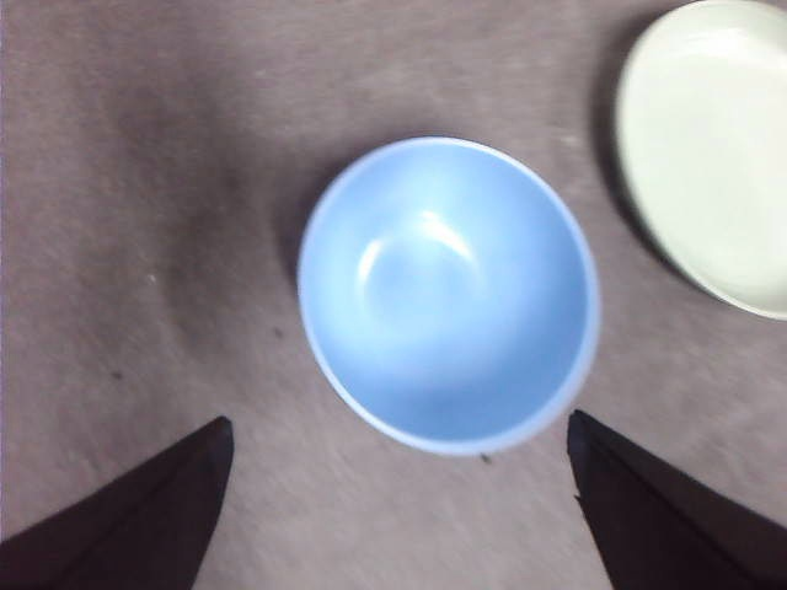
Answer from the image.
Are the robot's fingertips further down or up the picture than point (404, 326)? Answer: down
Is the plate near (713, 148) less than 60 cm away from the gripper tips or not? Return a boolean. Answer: true
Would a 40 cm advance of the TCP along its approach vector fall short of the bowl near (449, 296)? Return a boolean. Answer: false
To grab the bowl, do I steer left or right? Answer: right
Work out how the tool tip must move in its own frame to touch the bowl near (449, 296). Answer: 2.4 cm right, 3.3 cm down, 17.0 cm forward
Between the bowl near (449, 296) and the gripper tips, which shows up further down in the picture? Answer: the gripper tips
